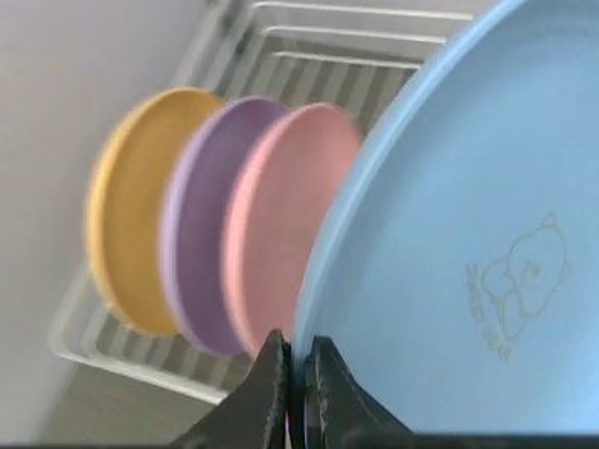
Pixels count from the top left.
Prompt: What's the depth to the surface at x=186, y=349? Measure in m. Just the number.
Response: 0.537

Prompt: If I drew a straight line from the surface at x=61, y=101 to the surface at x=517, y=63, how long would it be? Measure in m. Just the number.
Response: 0.462

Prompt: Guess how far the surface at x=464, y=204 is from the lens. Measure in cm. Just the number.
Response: 16.9

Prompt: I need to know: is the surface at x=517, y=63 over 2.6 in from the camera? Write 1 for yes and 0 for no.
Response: 1

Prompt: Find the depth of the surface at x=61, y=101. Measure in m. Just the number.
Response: 0.532

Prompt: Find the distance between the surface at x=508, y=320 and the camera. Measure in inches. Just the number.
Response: 7.7

